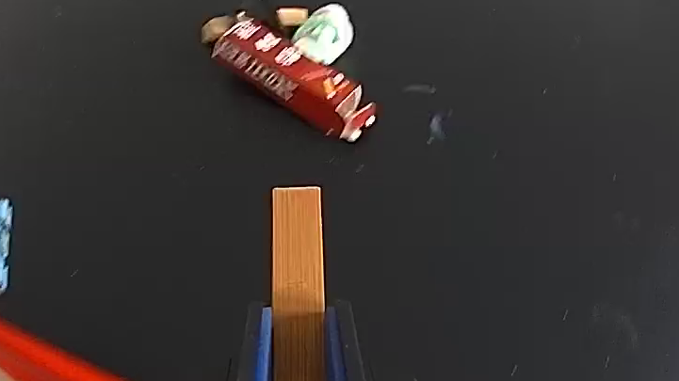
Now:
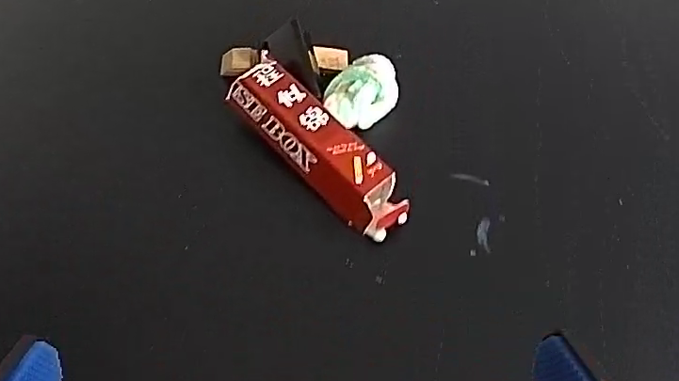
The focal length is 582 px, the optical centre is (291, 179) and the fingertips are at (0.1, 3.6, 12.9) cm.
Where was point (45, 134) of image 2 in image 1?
[57, 110]
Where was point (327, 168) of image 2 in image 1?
[303, 91]
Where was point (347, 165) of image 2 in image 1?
[319, 86]
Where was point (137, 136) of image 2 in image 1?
[140, 97]
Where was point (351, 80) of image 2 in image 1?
[313, 27]
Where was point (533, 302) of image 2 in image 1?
[484, 170]
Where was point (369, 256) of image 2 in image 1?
[348, 153]
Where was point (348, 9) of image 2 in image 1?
out of view
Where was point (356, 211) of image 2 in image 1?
[331, 121]
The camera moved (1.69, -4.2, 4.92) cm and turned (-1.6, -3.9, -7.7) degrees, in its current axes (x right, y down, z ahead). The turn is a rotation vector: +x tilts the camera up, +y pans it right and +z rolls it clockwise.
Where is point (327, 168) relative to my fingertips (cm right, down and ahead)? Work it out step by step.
In image 1: (303, 91)
Lens distortion: small
Without the rotation = (303, 91) rotated by (1.6, 3.9, 7.7) degrees = (356, 79)
Shift in y = 79 - 168 = -89 px
Pixels from centre = 79 - 179 = -100 px
Depth = (focal length * move down - pixels from centre * move ahead) / shift = (582 * (-4.2) - (-100) * 4.92) / (-89) = (-2444.4 - (-492)) / (-89) = -1952.4 / (-89) = 21.9 cm
Right of the camera = (x - centre x) * depth / focal length = (327 - 291) * 21.9 / 582 = 1.4 cm
Down from the camera = (y - centre y) * depth / focal length = (168 - 179) * 21.9 / 582 = -0.4 cm
From the fingertips = (right, down, depth) - fingertips = (1.4, -0.4, 21.9) - (0.1, 3.6, 12.9) = (1.3, -4.0, 9.0) cm
Would closing now pinch that exact spot? no
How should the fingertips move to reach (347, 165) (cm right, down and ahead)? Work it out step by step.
In image 1: (319, 86)
Lens distortion: small
Without the rotation = (319, 86) rotated by (1.6, 3.9, 7.7) degrees = (372, 76)
Shift in y = 76 - 165 = -89 px
Pixels from centre = 76 - 179 = -103 px
Depth = (focal length * move down - pixels from centre * move ahead) / shift = (582 * (-4.2) - (-103) * 4.92) / (-89) = (-2444.4 - (-506.76)) / (-89) = -1937.64 / (-89) = 21.8 cm
Right of the camera = (x - centre x) * depth / focal length = (347 - 291) * 21.8 / 582 = 2.1 cm
Down from the camera = (y - centre y) * depth / focal length = (165 - 179) * 21.8 / 582 = -0.5 cm
From the fingertips = (right, down, depth) - fingertips = (2.1, -0.5, 21.8) - (0.1, 3.6, 12.9) = (2.0, -4.1, 8.9) cm
Would closing now pinch that exact spot? no
